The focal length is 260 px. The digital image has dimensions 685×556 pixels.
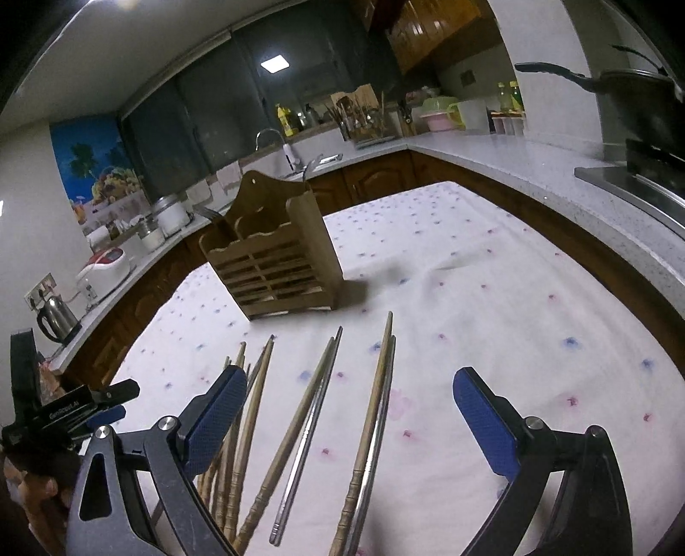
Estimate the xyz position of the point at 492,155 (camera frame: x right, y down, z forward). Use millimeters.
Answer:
(343, -321, 491)

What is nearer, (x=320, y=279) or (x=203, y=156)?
(x=320, y=279)

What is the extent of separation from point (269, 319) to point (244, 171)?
5.544 feet

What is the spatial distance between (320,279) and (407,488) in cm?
21.6

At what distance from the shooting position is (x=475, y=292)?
0.783ft

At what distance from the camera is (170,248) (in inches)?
48.61

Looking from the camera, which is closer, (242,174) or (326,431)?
(326,431)

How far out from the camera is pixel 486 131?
81.5 centimetres

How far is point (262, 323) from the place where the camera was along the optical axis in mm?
328

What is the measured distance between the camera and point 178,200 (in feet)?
5.08

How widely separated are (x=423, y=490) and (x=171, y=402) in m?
0.29

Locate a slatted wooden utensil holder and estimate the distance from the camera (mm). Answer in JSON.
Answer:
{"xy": [278, 261], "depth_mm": 278}

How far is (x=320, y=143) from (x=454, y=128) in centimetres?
85.5

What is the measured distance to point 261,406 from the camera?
8.49 inches

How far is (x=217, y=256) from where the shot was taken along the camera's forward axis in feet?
0.95

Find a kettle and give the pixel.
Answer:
(56, 319)

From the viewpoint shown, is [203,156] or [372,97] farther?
[203,156]

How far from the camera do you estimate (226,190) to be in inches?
66.27

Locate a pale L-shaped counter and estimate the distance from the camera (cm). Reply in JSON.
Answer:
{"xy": [513, 158], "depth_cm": 43.0}

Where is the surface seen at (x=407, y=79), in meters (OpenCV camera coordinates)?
(0.442, -1.545, 1.425)

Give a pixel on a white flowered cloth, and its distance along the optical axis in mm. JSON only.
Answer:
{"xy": [492, 308], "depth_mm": 214}
